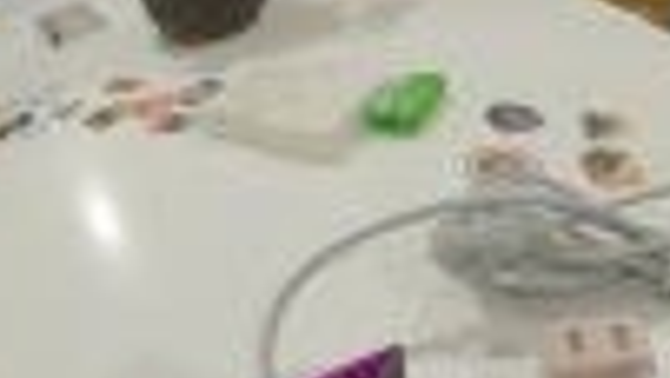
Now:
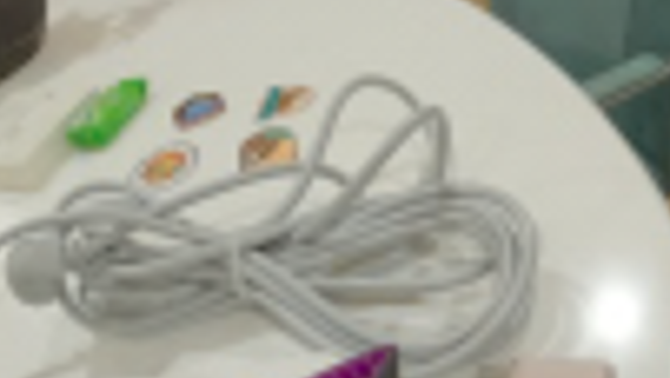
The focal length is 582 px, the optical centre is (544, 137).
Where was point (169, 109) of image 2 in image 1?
[479, 111]
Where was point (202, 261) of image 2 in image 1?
[644, 254]
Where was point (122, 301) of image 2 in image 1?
[539, 284]
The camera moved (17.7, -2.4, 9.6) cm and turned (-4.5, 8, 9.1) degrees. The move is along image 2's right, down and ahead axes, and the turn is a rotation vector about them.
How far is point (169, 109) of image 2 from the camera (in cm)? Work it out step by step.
Same point in image 1: (479, 111)
Lens distortion: too large to triangulate
Depth by eye ≈ 41.8 cm
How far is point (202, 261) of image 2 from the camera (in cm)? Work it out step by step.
Same point in image 1: (644, 254)
Lens distortion: too large to triangulate
Depth by eye ≈ 23.1 cm
